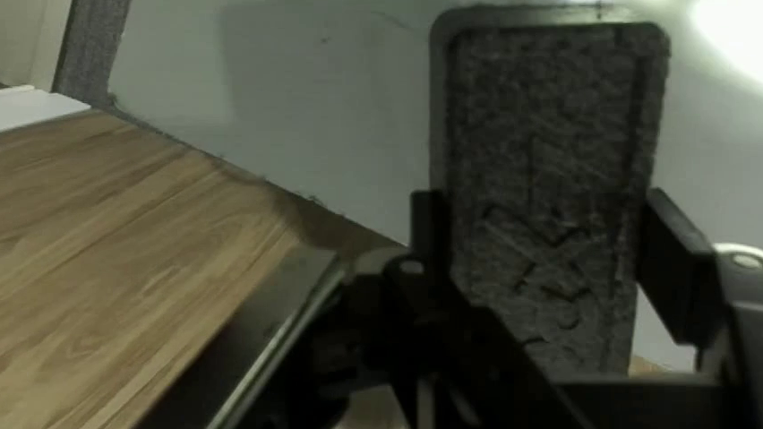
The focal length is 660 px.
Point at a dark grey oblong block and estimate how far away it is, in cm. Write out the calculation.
Location: (549, 75)
Edges: (446, 188), (646, 191)
Apparent size = √((646 - 446)² + (191 - 188)²) = 200 px
Physical size ≈ 4.7 cm
Distance from the camera = focal length × physical size / apparent size = 660 × 4.7 / 200 = 15.5 cm
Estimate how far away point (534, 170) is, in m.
0.153
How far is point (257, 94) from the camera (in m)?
0.227
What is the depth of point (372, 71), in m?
0.219
